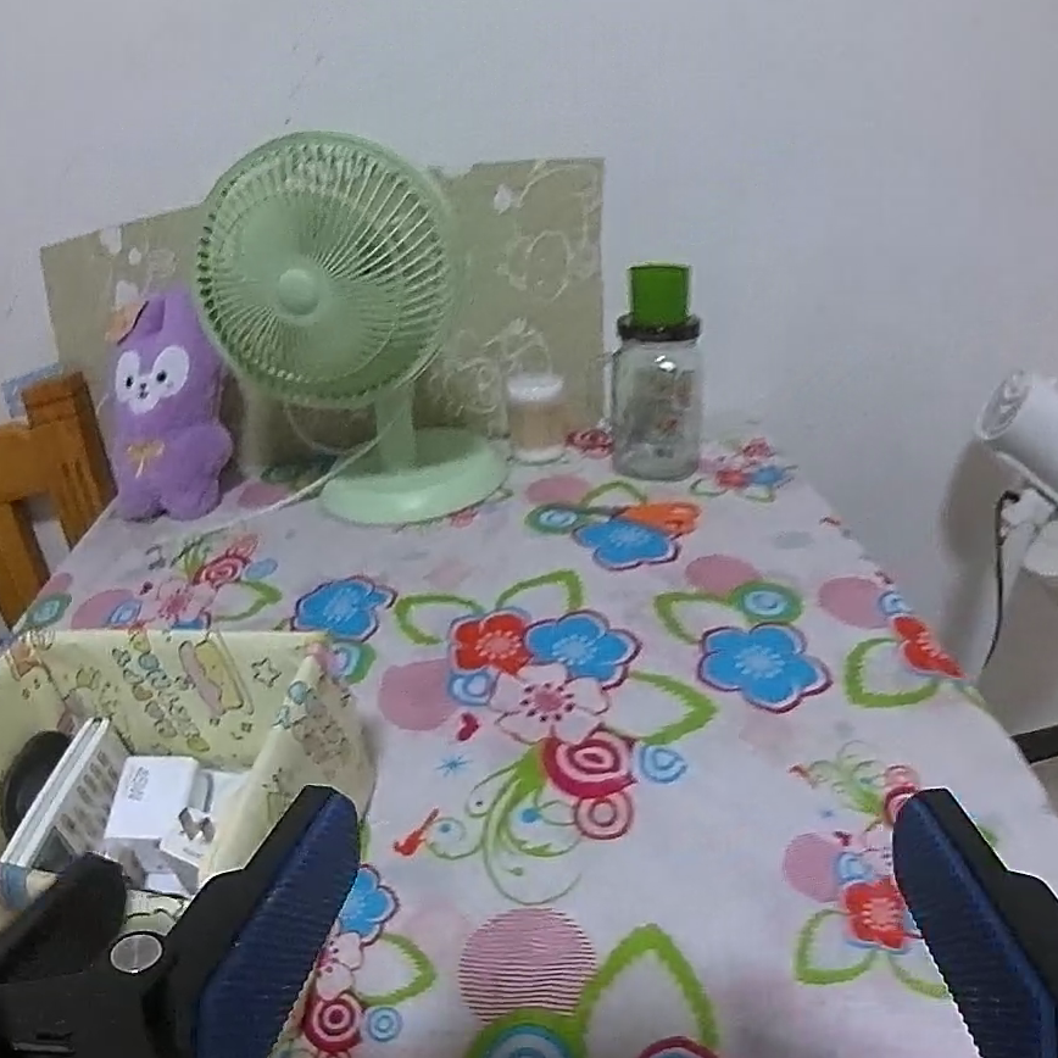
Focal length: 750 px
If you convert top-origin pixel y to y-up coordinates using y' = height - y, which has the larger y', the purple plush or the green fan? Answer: the green fan
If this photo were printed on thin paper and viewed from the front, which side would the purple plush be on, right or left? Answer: left
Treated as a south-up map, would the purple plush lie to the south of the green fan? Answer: no
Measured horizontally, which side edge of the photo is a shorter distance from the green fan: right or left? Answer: left
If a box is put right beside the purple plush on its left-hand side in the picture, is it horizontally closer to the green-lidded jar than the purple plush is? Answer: no
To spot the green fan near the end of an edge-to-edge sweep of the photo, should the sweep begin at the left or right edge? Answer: right
